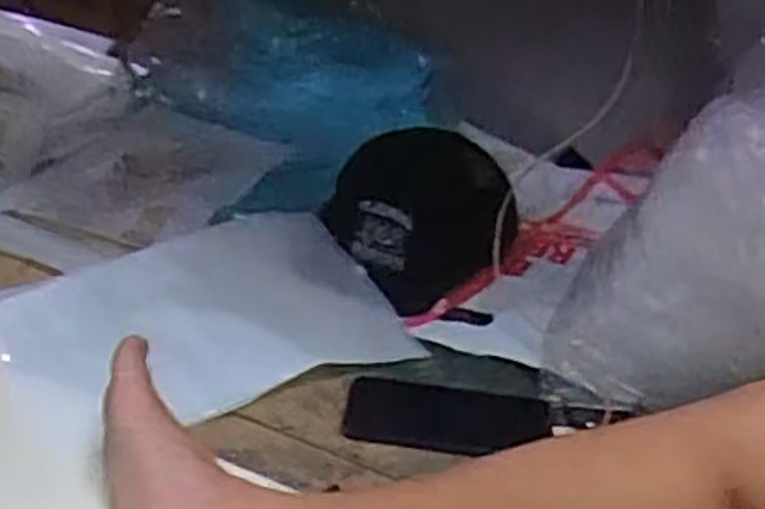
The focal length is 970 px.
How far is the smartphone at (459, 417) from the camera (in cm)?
76.2
